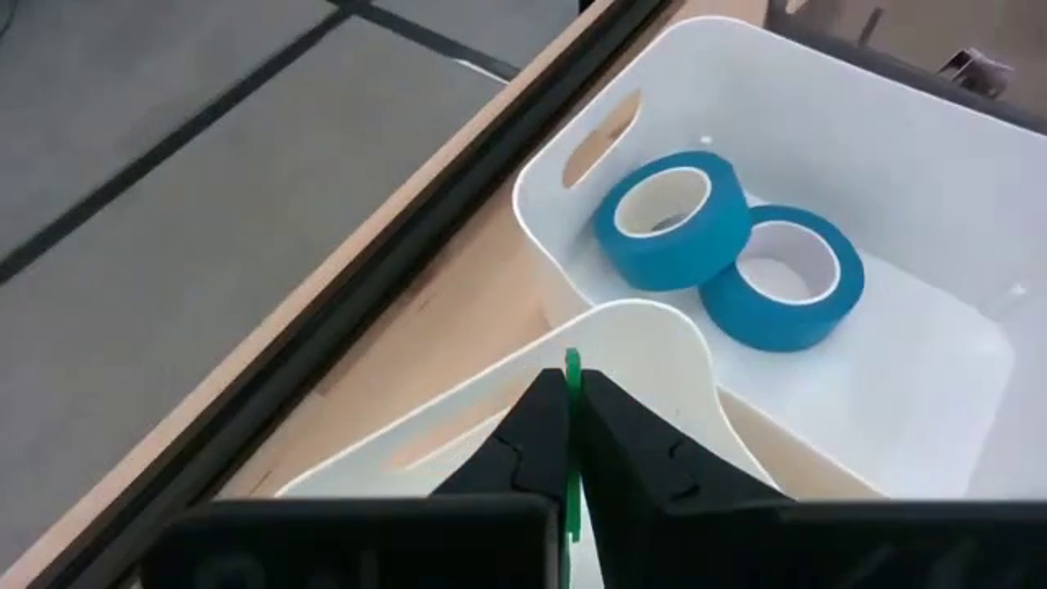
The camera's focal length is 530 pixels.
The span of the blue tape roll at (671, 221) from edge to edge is 5.9 centimeters.
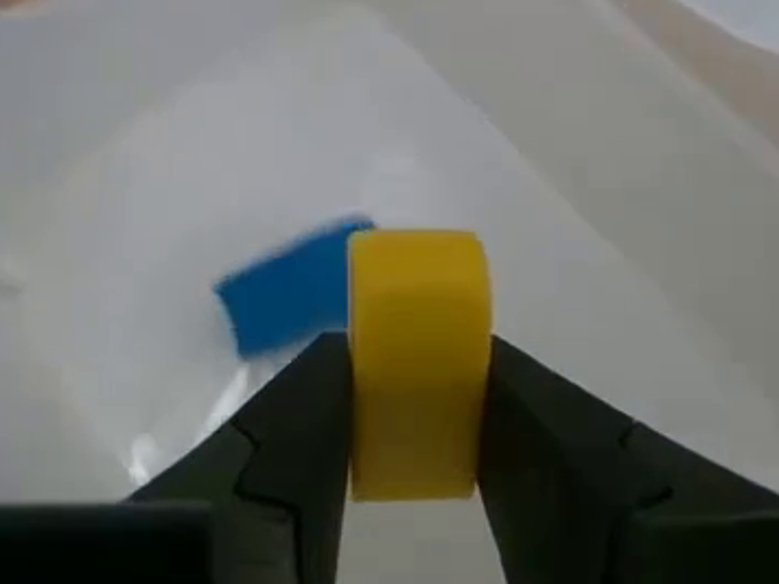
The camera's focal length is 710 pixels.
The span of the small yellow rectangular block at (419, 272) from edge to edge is 1.7 centimeters.
